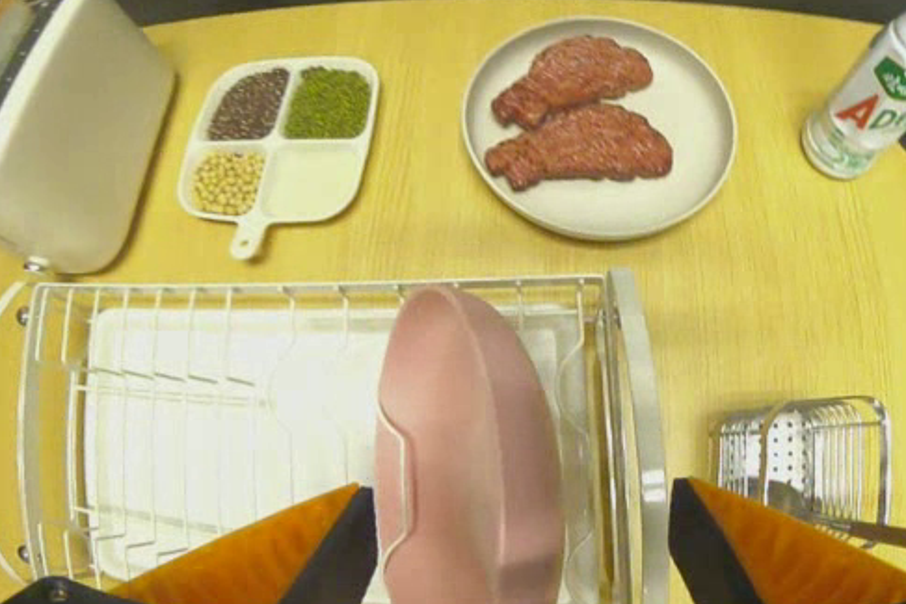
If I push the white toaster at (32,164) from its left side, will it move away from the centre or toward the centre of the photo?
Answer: toward the centre
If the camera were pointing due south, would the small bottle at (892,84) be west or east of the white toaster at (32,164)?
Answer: west
